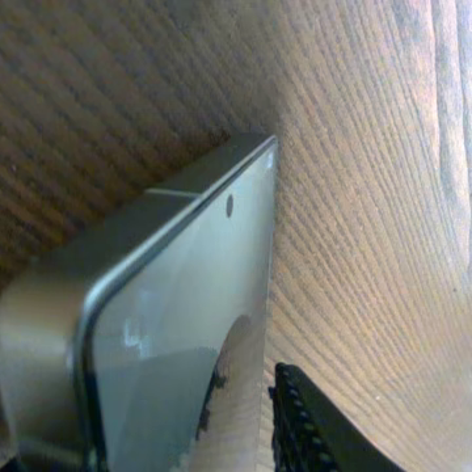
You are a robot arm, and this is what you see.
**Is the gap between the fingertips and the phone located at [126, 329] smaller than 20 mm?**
No

